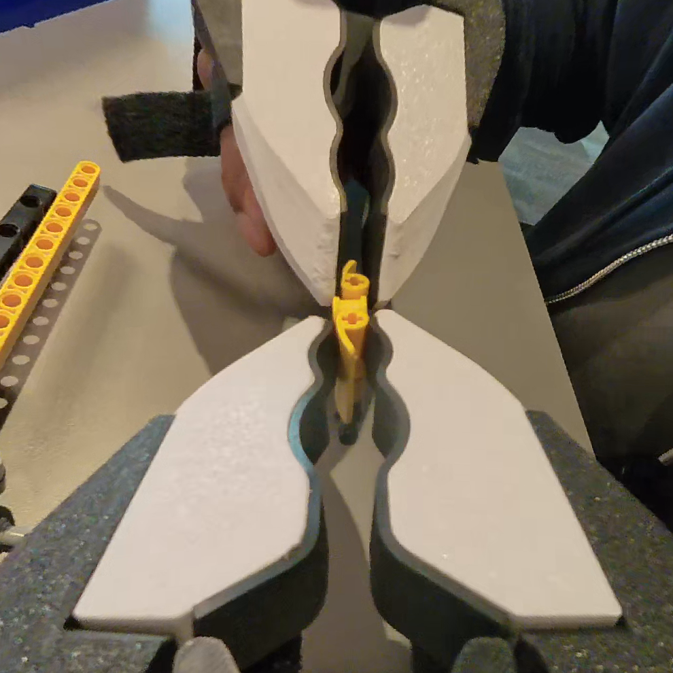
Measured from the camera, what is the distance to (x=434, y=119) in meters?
0.150

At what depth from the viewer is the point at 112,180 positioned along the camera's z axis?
23.4 centimetres

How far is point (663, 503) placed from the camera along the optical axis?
0.218 m

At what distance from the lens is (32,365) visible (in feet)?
0.564

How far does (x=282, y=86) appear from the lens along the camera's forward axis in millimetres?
142

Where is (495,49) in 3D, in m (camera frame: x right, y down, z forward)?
(0.047, -0.084, 0.164)

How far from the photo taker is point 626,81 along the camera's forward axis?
1.057 ft

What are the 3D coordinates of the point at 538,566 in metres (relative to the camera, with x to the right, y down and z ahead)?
(0.026, 0.029, 0.067)

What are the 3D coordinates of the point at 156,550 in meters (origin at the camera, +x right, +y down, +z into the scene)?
(-0.023, 0.028, 0.070)

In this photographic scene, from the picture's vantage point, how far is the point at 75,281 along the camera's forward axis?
196 mm

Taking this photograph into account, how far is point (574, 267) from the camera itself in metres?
0.296

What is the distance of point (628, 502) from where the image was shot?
2.99 inches
